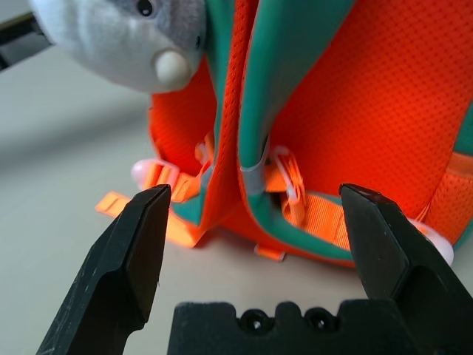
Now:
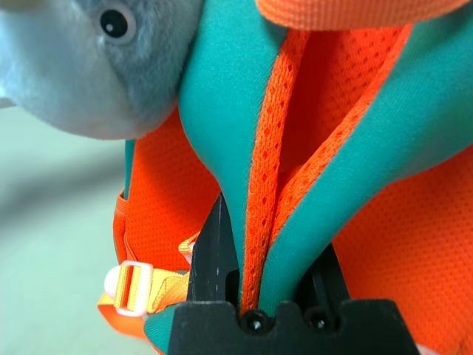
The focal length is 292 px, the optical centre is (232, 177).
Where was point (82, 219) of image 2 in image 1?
[58, 181]
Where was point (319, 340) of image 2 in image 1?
on the gripper
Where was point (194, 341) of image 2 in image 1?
on the gripper
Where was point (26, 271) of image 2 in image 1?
out of view
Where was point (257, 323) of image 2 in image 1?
on the gripper
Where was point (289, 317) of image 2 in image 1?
on the gripper
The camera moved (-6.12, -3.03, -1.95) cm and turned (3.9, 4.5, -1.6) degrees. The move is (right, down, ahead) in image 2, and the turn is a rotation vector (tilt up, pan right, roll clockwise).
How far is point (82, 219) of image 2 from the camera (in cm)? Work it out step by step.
Same point in image 1: (58, 181)
Lens distortion: small
Corrected for the turn = (58, 181) rotated by (-3.9, -4.5, 1.6) degrees = (24, 196)
Shift in x = 24 - 82 = -58 px
Pixels from centre = 24 - 232 = -208 px
Depth = (focal length × move right - pixels from centre × move ahead) / shift = (292 × (-6.12) - (-208) × (-1.95)) / (-58) = (-1787.04 - 405.6) / (-58) = -2192.64 / (-58) = 37.8 cm
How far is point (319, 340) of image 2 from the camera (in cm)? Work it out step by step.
Same point in image 1: it moves with the camera, so can't triangulate
Depth by eye ≈ 5.9 cm
